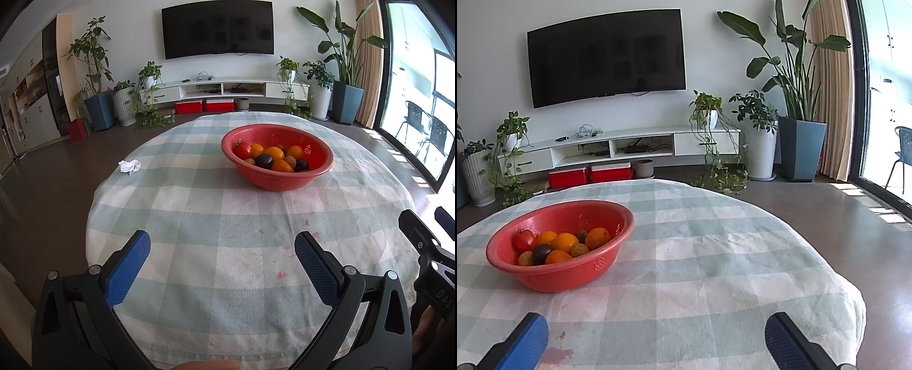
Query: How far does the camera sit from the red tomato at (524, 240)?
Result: 0.31 m
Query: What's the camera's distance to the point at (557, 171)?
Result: 2.12 m
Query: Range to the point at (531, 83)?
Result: 1.98 m
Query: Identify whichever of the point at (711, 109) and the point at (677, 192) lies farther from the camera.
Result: the point at (711, 109)
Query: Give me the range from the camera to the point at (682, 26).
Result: 2.08 m
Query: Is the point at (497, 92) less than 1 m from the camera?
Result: no
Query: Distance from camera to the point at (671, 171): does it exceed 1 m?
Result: yes
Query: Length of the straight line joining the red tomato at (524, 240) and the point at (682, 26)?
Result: 2.34 m
